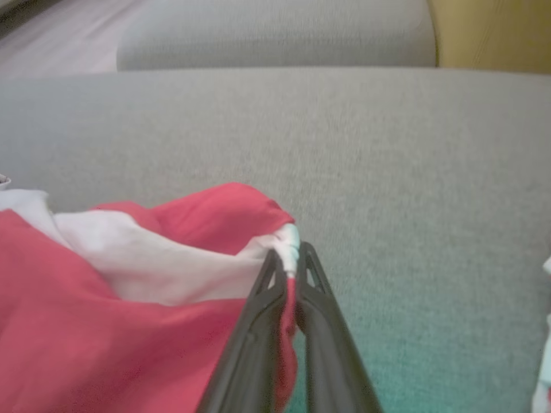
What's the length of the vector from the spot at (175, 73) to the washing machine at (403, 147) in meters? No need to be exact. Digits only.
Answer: not visible
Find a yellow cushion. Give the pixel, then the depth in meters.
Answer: (540, 34), 0.30 metres
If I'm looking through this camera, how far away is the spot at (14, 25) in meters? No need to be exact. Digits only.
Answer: 1.98
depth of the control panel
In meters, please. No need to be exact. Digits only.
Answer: no control panel in this image
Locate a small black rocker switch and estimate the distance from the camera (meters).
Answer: no small black rocker switch in this image
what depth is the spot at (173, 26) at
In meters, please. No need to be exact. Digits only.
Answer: 0.50
